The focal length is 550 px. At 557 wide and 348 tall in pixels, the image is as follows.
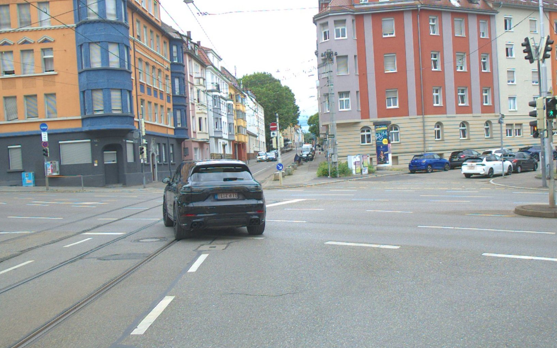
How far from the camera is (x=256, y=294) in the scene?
6866 millimetres

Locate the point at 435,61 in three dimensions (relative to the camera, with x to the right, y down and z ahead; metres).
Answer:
(15.71, -10.73, 54.89)

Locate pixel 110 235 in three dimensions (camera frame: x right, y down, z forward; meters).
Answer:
(-4.04, 1.42, 13.33)

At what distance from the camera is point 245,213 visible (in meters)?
11.1

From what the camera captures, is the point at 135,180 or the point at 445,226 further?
the point at 135,180

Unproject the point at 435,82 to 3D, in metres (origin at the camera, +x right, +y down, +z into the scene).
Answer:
(15.40, -8.55, 53.57)

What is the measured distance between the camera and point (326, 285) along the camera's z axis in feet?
24.0

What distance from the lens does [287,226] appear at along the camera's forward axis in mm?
13596

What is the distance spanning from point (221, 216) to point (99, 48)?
3393 centimetres

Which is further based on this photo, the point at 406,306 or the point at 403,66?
the point at 403,66

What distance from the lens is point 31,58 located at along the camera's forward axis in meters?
42.5

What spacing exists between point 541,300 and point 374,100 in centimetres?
4807

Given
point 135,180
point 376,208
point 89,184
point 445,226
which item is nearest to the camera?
point 445,226

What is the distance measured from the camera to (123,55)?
1647 inches

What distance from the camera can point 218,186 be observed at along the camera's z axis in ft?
36.3

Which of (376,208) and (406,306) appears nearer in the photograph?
(406,306)

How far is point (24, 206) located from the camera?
2396cm

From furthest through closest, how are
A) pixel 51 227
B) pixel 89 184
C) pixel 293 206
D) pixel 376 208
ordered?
pixel 89 184, pixel 293 206, pixel 376 208, pixel 51 227

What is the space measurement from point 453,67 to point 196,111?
1249 inches

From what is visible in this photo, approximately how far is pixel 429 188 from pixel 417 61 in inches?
1150

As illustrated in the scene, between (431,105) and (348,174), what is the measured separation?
56.3 feet

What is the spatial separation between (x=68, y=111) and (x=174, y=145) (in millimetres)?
16867

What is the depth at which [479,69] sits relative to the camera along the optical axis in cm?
5616
